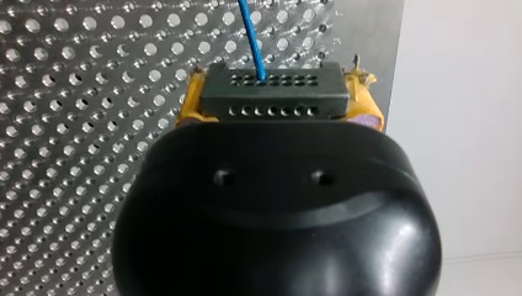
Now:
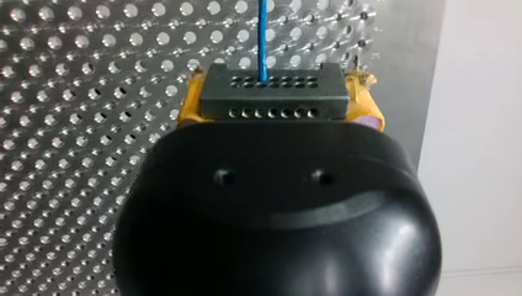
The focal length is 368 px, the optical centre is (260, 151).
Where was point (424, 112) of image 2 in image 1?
[386, 99]
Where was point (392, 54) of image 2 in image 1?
[353, 40]
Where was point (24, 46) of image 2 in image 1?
out of view
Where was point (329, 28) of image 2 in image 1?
[289, 12]
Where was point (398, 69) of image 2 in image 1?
[359, 55]
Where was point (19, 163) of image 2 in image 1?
out of view
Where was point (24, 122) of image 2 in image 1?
out of view
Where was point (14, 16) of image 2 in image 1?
out of view
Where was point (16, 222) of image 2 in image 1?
out of view
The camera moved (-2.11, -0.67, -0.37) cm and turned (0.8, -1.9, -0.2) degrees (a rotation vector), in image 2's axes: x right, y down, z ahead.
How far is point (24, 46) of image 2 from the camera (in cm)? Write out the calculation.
In image 1: out of view, so can't triangulate
Estimated depth: about 27.5 cm
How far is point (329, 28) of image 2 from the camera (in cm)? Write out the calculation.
In image 1: (289, 12)
Lens distortion: small
Without the rotation = (289, 12) rotated by (-0.8, 1.9, 0.2) degrees = (302, 18)
Shift in x = 302 - 329 = -27 px
Pixels from centre = 302 - 260 = 42 px
Depth = (focal length * move right - pixels from centre * move ahead) / shift = (368 * (-2.11) - 42 * (-0.37)) / (-27) = (-776.48 - (-15.54)) / (-27) = -760.94 / (-27) = 28.2 cm
